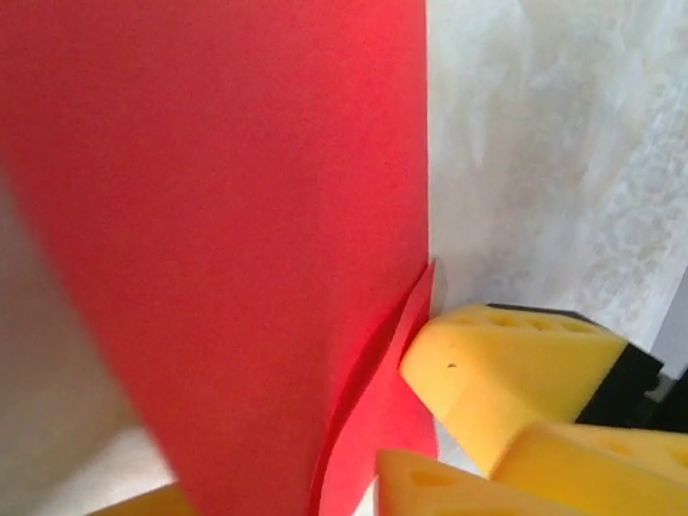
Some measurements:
The spot at pixel 144,327 is it farther from camera than the spot at pixel 465,310? Reply YES or NO.
NO.
I'd like to know which is nearer the camera: the spot at pixel 440,496 or the spot at pixel 595,341.
spot at pixel 440,496
Is the distance from the camera to the spot at pixel 609,101 smaller than the distance from the camera to the spot at pixel 639,457? Reply YES or NO.
NO.
I need to know if the spot at pixel 142,350 is closer than 20 centimeters to the camera. Reply YES or NO.
YES.
Any idea how far the spot at pixel 440,496 is from the spot at pixel 639,457? (in cm) Round it.
3
